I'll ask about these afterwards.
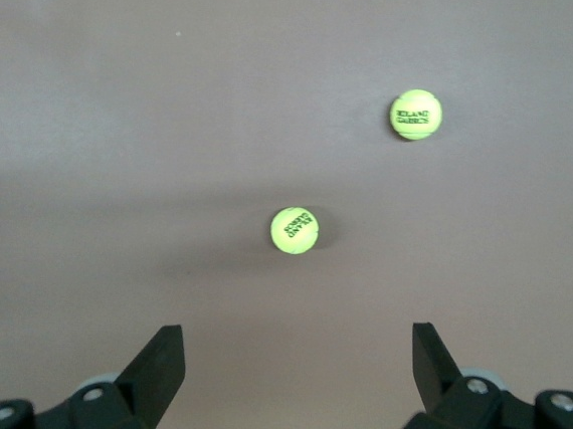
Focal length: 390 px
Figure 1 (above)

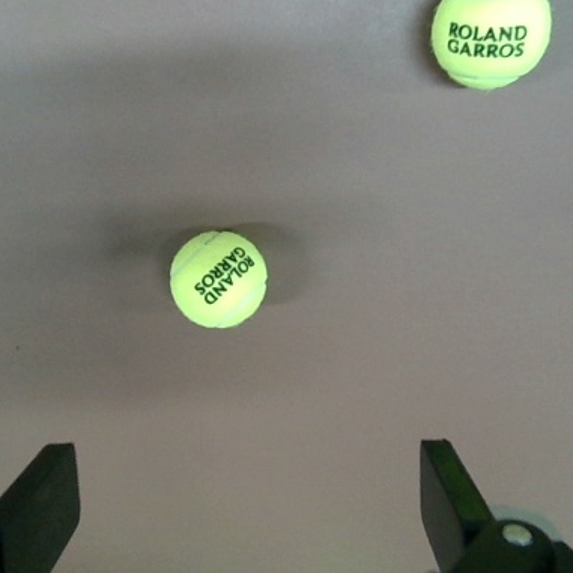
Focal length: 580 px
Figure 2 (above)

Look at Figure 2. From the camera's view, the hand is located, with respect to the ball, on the left.
